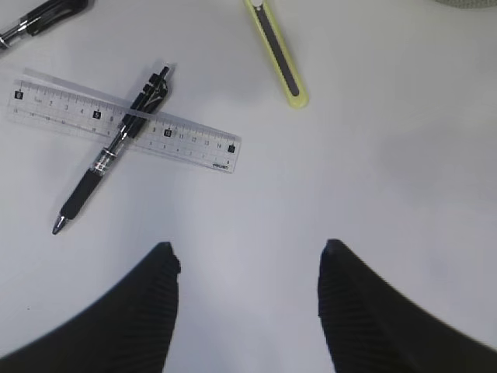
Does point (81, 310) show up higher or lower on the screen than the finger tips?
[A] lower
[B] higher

[A]

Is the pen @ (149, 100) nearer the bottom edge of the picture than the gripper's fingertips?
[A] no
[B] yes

[A]

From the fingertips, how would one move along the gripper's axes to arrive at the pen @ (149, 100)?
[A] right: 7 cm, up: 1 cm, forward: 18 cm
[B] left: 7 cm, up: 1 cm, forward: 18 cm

[B]

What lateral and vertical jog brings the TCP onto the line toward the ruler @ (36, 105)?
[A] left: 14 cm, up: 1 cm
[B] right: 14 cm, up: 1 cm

[A]

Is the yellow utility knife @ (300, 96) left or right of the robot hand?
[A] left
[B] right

[B]

